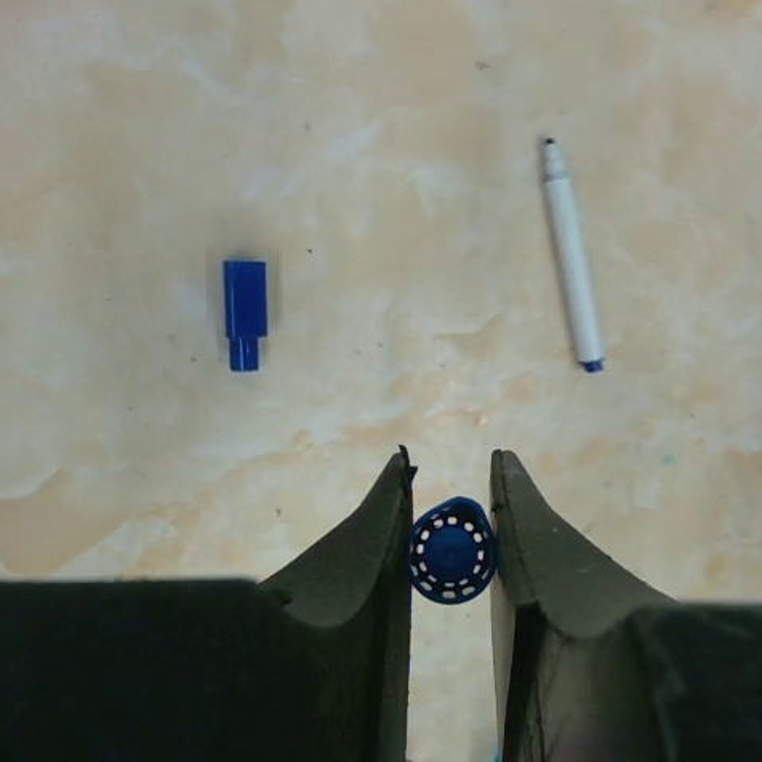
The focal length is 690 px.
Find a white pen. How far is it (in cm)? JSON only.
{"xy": [585, 330], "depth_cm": 25.4}
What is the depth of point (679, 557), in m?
0.296
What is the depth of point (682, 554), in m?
0.297
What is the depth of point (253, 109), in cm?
20.8
